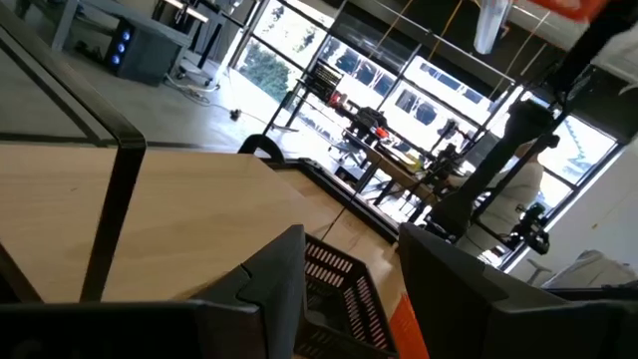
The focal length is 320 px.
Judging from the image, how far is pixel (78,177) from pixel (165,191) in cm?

8

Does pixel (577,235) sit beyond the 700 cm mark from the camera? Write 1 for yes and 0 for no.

0

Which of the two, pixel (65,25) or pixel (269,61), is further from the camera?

pixel (269,61)

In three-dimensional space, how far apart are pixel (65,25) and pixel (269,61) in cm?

204

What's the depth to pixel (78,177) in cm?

29

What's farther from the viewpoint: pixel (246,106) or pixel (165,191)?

pixel (246,106)

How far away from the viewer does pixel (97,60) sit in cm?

306

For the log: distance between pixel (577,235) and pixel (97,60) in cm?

517

